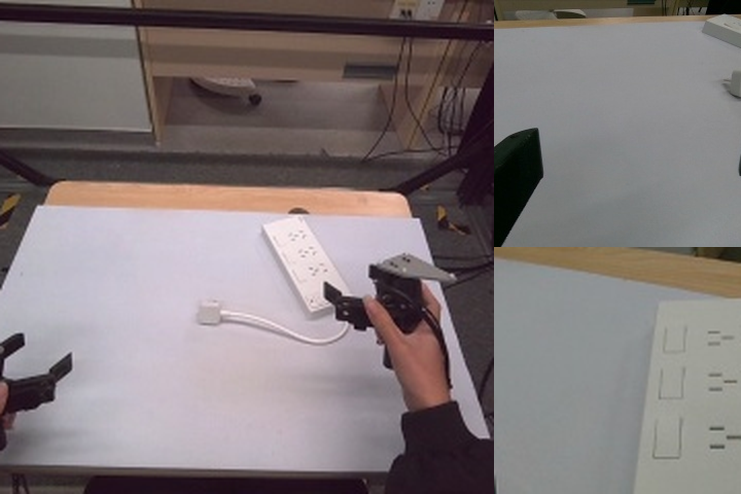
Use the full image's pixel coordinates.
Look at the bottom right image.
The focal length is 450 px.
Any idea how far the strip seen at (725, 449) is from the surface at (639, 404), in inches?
3.3
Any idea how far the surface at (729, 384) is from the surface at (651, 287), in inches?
6.6
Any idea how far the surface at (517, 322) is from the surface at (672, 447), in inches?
8.4
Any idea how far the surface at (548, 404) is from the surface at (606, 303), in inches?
4.9
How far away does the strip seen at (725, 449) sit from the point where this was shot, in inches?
9.0
